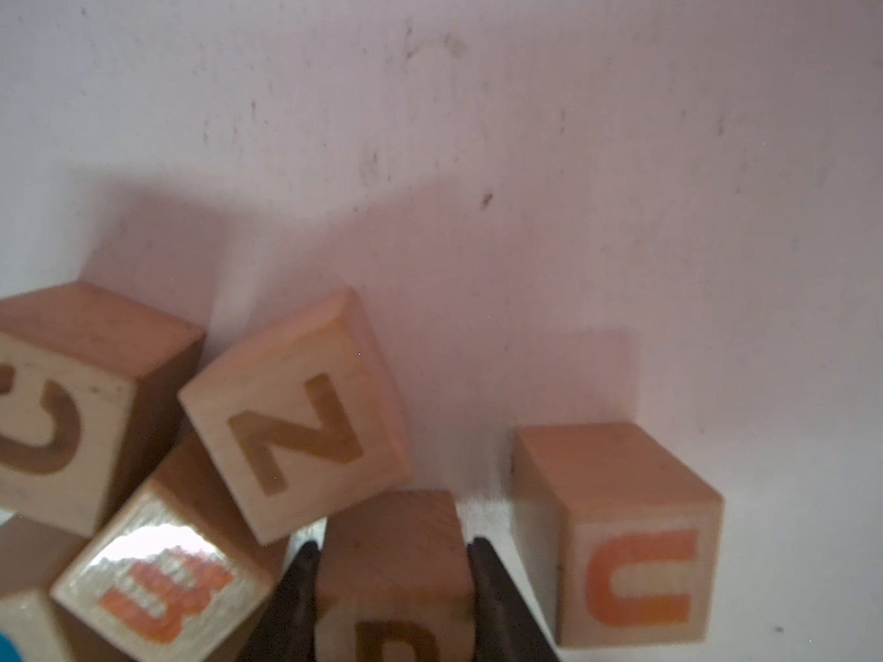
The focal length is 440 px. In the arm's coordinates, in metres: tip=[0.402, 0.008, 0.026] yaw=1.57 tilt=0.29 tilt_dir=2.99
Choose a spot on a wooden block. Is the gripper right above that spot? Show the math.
Wooden block: pixel (66, 365)
Where the gripper would land: (404, 563)
Error right in the picture ~ -0.056 m
Error up in the picture ~ 0.046 m
Picture right, in the arm's axes = (cos(yaw), sin(yaw)) = (cos(1.57), sin(1.57)) = (0.001, 1.000)
Picture up, in the arm's axes = (-sin(yaw), cos(yaw)) = (-1.000, 0.001)
Move = error right * picture right + error up * picture up = -0.056 * (0.001, 1.000) + 0.046 * (-1.000, 0.001) = (-0.046, -0.056) m
Goal = tip + move = (0.402, 0.008) + (-0.046, -0.056) = (0.356, -0.048) m
Distance to move = sqrt((-0.046)**2 + (-0.056)**2) = 0.072 m
Lined up (within 0.02 m)? 0.072 >= 0.02, so no
